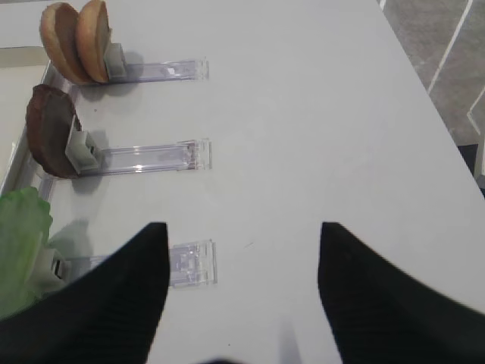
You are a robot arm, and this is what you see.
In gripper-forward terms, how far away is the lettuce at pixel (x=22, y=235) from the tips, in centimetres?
Approximately 14.3 centimetres.
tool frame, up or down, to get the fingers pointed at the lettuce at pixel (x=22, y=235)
Down.
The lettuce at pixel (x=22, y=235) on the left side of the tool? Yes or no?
Yes.
